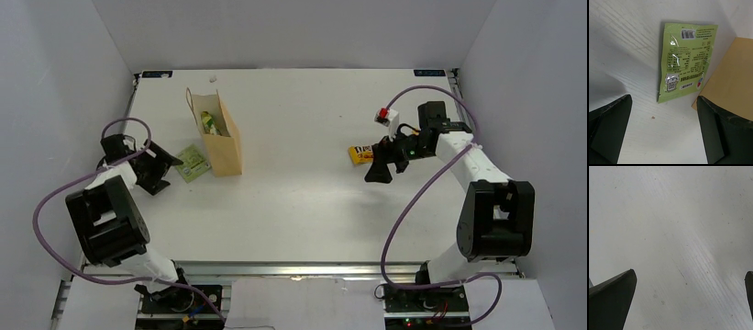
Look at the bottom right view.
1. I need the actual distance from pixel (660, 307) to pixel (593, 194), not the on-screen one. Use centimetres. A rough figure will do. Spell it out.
twenty-one centimetres
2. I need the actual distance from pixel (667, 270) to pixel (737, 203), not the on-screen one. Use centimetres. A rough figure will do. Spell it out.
thirteen centimetres
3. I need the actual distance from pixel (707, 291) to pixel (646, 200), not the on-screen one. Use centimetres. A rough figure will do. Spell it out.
sixteen centimetres
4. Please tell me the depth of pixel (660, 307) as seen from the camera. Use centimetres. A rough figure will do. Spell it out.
twenty-eight centimetres
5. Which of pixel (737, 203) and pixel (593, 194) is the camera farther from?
pixel (593, 194)
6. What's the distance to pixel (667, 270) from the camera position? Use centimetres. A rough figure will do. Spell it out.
twenty-seven centimetres
